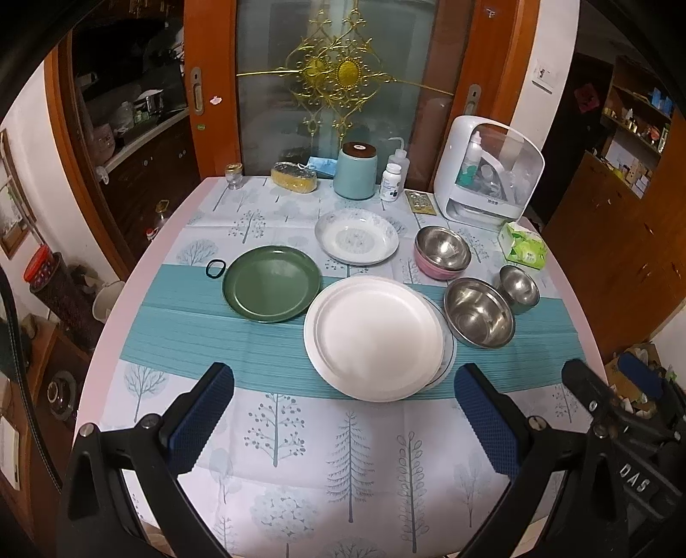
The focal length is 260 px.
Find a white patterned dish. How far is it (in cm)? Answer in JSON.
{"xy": [355, 236], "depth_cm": 56.6}
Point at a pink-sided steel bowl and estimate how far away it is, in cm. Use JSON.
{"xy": [441, 251], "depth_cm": 51.8}
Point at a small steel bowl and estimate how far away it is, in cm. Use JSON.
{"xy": [519, 288], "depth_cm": 47.7}
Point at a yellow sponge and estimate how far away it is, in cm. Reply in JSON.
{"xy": [296, 176], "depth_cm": 64.5}
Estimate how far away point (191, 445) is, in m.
0.069
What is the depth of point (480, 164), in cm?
53.5
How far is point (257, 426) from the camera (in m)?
0.314
